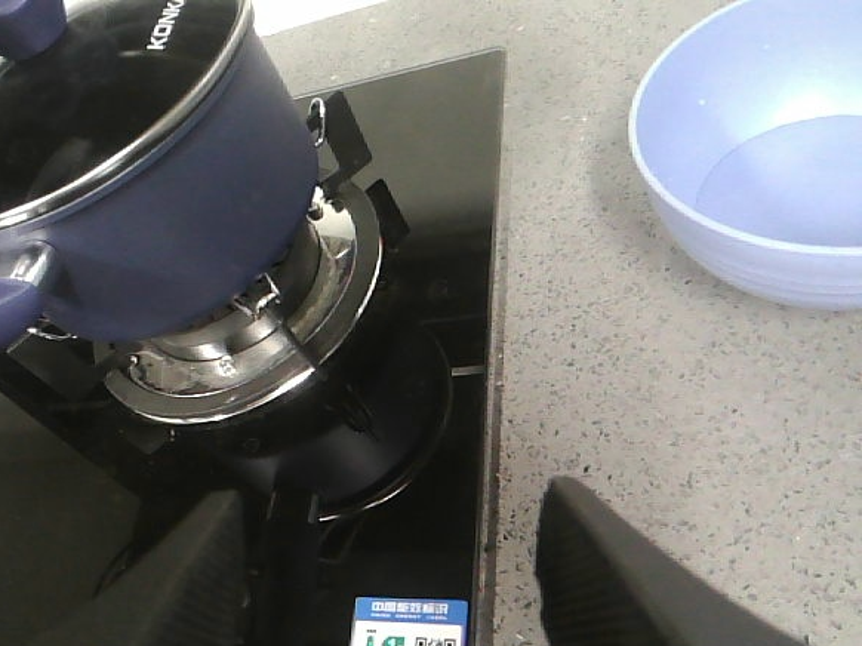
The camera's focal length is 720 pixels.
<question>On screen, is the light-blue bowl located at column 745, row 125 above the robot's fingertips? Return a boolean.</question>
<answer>true</answer>
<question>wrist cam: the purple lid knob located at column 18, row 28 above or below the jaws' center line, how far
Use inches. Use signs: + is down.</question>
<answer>-3</answer>
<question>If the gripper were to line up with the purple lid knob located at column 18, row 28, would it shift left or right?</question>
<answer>left</answer>
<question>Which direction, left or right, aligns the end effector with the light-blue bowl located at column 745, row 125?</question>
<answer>right</answer>
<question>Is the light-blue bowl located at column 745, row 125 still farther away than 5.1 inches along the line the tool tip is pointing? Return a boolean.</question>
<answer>true</answer>
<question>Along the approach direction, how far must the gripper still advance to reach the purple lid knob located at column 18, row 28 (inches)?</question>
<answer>8</answer>
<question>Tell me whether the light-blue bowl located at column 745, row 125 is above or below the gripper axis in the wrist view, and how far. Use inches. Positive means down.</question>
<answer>-2</answer>
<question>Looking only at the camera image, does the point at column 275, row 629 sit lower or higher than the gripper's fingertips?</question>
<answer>lower</answer>
